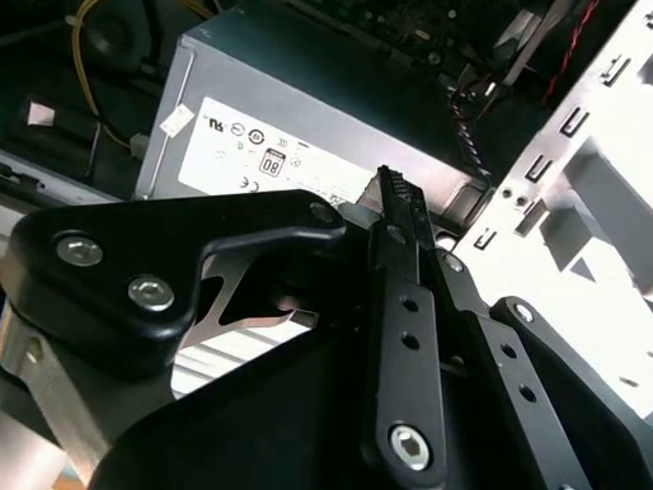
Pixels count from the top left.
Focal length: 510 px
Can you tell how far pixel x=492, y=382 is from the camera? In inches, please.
3.3 in
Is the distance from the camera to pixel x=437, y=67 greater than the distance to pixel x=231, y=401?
yes
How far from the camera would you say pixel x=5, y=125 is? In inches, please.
9.5 in
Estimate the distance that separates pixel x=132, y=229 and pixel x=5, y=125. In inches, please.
7.9 in
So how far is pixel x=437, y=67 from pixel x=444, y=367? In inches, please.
10.8 in
